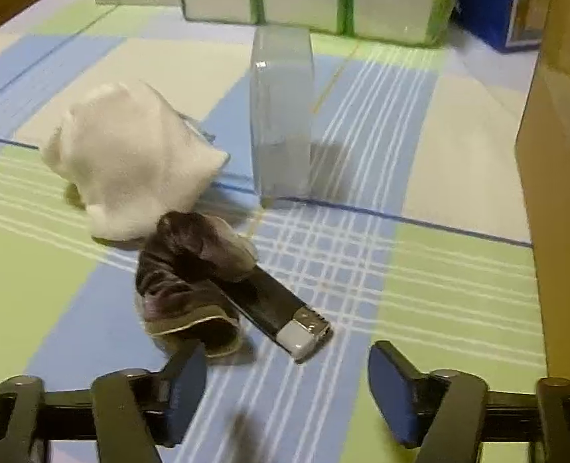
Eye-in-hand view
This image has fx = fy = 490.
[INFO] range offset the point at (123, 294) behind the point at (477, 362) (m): 0.032
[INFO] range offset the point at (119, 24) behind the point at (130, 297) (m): 0.234
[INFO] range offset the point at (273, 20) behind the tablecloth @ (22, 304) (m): 0.208
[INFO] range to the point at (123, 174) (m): 0.246
